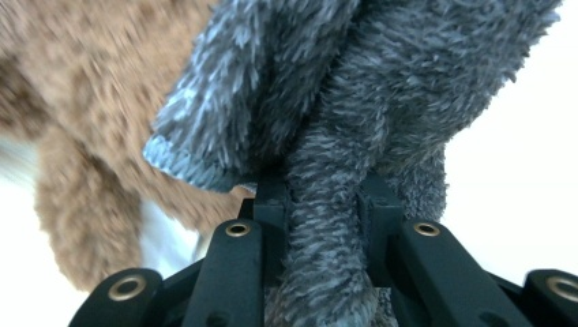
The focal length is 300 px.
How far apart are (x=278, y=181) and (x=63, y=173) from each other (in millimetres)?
112

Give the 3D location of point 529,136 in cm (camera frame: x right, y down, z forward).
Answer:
(15.3, -1.7, 18.6)

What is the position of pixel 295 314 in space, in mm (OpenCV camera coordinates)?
(2, 35, 69)

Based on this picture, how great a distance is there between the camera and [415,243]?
0.07 meters

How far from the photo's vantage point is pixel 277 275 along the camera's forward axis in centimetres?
7.6

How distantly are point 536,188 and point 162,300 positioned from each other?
208 mm

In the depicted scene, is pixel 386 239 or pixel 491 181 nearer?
pixel 386 239

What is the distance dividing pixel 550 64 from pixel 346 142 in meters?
0.21

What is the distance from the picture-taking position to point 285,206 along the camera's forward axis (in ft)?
0.25

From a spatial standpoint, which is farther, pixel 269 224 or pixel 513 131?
pixel 513 131

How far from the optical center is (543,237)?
0.17 meters

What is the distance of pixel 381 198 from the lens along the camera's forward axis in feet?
0.26

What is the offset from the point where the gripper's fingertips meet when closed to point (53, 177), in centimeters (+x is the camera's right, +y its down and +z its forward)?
(-11.7, -0.2, 2.3)

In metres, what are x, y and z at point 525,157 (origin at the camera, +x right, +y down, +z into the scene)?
(0.147, -0.004, 0.182)

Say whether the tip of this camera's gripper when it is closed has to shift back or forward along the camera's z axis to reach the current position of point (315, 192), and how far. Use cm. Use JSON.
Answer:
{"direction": "back", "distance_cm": 2.9}

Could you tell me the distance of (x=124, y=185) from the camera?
0.464 ft

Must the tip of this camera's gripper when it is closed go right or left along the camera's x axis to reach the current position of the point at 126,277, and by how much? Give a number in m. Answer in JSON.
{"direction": "left", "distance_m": 0.043}

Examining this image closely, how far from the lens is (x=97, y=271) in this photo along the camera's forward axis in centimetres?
14.0

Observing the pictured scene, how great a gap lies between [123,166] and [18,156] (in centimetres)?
17.4

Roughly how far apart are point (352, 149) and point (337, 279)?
0.04m

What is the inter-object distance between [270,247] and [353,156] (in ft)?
0.12

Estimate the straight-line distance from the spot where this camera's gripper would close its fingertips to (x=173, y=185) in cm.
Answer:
5.9

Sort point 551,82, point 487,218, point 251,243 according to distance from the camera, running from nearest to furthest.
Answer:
1. point 251,243
2. point 487,218
3. point 551,82

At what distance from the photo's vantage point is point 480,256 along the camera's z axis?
6.54 inches

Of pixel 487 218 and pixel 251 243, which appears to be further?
pixel 487 218

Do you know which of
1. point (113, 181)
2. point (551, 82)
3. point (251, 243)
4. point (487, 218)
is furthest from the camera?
point (551, 82)

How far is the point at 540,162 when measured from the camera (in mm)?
179
